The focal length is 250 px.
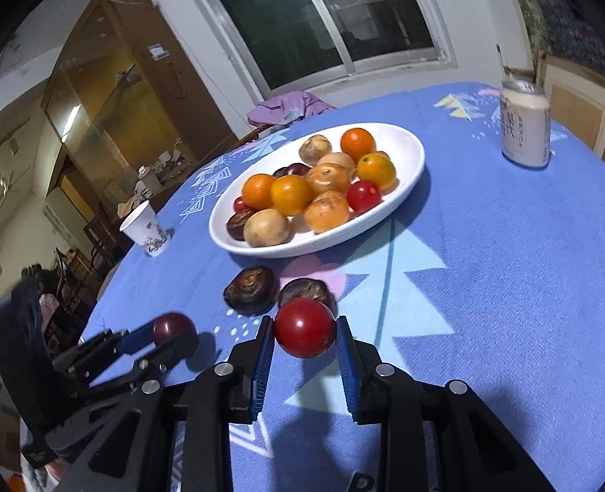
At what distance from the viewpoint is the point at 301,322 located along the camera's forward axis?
11.3 centimetres

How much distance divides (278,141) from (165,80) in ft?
3.256

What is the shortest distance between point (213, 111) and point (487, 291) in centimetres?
157.6

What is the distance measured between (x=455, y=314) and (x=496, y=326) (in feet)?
0.096

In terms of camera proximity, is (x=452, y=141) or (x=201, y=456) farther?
(x=452, y=141)

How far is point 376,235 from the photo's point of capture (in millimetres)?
204

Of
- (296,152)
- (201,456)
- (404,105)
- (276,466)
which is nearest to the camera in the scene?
(201,456)

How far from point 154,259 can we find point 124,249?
62.68 inches

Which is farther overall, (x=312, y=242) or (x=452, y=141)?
(x=452, y=141)

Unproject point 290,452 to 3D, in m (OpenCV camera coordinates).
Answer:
(-0.008, 0.120, 0.107)

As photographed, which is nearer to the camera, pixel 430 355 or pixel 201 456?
pixel 201 456

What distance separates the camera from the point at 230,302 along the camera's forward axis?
0.637 feet

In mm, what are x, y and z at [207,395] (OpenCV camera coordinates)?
(-28, 43, 59)

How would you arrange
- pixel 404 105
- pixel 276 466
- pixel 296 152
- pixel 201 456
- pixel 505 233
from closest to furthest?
pixel 201 456 < pixel 276 466 < pixel 505 233 < pixel 296 152 < pixel 404 105

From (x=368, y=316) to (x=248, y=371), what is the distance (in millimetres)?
103

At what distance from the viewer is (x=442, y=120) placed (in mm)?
309

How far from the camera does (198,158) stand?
3.823ft

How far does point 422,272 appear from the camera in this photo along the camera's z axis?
161 millimetres

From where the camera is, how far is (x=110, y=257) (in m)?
1.601

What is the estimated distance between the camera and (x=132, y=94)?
1.074 m

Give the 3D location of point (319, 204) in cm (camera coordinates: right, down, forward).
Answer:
(1.4, -3.4, 19.7)

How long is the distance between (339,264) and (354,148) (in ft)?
0.467

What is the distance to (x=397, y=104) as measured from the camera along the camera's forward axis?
0.417 metres
